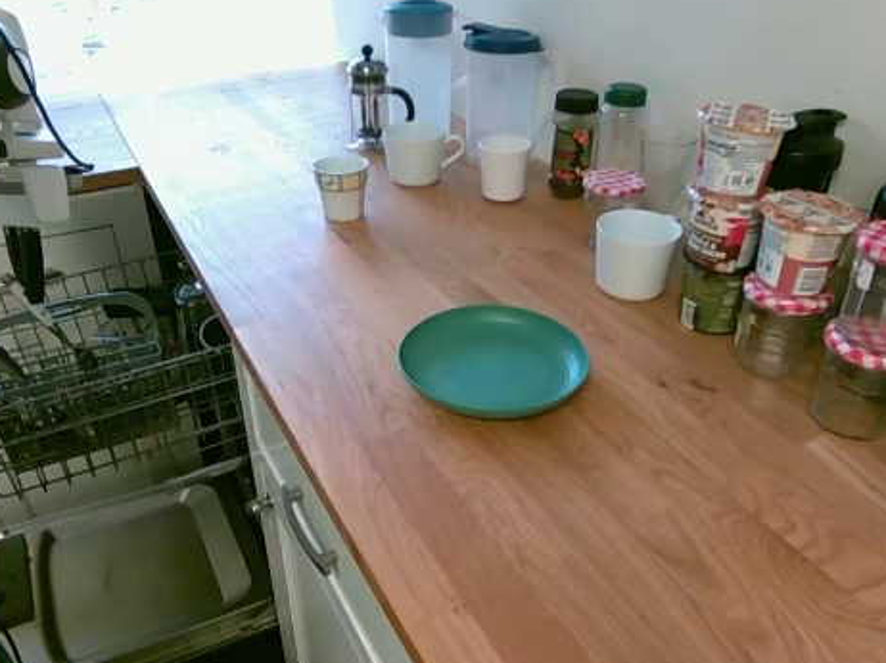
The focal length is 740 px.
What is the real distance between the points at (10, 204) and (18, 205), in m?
0.023
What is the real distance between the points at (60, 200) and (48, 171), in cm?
3.5
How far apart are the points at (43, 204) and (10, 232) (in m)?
0.113
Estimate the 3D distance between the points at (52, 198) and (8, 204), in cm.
8.1
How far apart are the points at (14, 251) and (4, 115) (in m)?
0.171
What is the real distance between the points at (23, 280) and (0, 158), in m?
0.162
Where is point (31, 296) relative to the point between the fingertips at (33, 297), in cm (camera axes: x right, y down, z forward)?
0.5, -0.2, -1.3
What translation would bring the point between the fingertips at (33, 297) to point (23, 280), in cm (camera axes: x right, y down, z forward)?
-0.2, -2.1, -1.8
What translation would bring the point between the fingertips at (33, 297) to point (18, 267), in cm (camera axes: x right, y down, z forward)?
-1.1, -3.8, -1.5
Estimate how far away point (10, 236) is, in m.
0.949
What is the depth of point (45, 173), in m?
0.873
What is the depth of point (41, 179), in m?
0.869
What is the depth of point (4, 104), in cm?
82.4
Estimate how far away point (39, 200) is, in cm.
86.7
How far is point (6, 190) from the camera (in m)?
0.915
